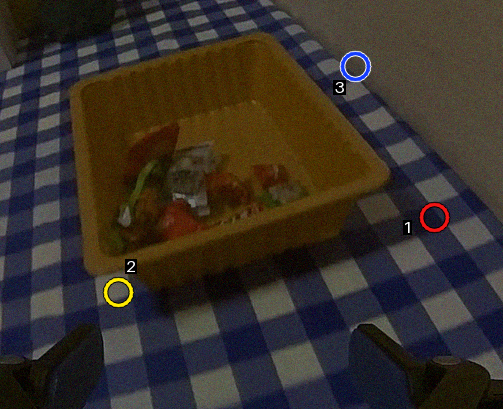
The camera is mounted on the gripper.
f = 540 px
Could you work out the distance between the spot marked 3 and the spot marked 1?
around 9.5 inches

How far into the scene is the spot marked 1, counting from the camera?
around 16.5 inches

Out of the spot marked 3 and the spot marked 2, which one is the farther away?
the spot marked 3

